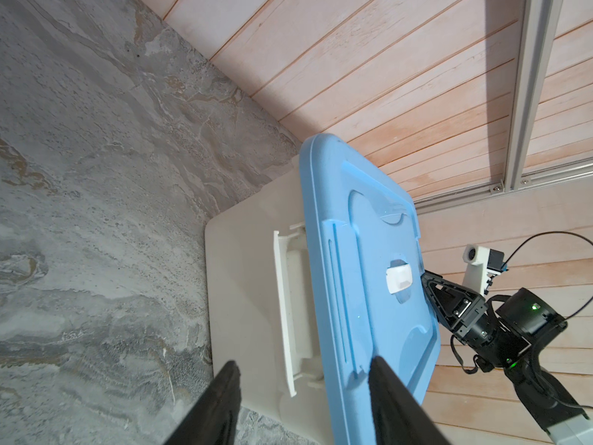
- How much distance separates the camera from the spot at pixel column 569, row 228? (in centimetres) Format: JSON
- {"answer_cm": 61.2}
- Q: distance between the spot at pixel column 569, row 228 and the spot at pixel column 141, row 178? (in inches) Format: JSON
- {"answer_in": 36.3}
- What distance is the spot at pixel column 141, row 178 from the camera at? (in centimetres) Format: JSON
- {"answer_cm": 25.4}
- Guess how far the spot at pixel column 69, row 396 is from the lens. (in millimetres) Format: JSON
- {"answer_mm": 181}
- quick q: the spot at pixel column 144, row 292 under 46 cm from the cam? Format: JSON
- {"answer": true}
